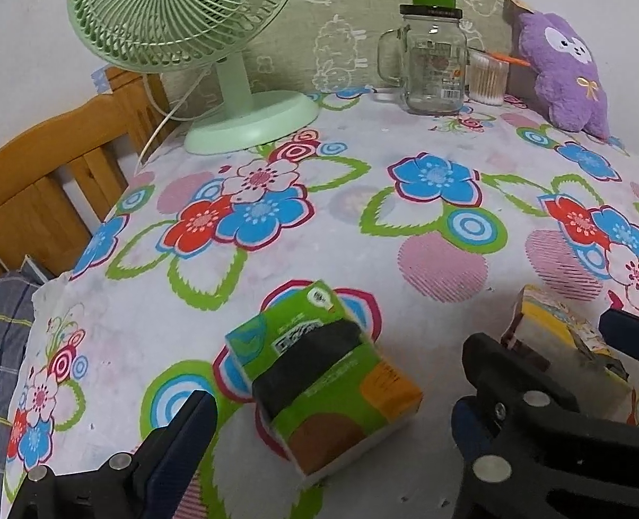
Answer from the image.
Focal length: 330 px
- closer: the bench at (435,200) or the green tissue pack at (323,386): The green tissue pack.
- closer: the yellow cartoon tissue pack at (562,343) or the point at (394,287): The yellow cartoon tissue pack at (562,343).
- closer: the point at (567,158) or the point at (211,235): The point at (211,235).
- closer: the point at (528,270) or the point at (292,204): The point at (528,270).
